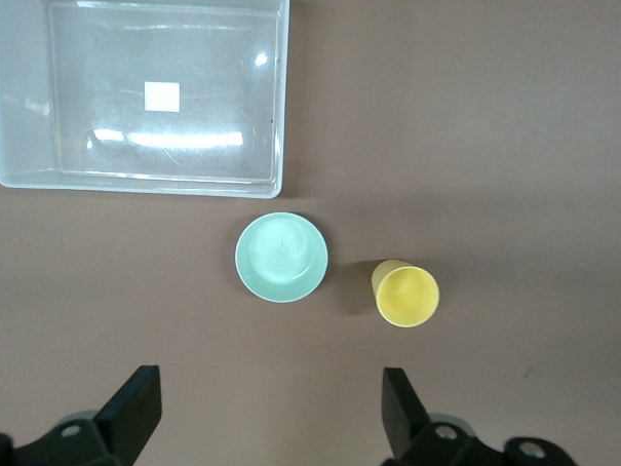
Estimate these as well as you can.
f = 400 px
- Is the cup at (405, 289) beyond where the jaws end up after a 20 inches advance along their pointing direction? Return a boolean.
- False
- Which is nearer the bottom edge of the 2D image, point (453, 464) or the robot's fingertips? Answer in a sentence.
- Point (453, 464) is nearer the bottom of the 2D image than the robot's fingertips.
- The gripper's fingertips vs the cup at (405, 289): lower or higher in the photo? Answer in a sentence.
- In the photo, the gripper's fingertips appear lower than the cup at (405, 289).
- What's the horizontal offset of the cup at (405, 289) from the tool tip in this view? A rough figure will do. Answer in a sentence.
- The sideways correction needed to align the end effector with the cup at (405, 289) is 6 inches to the right.
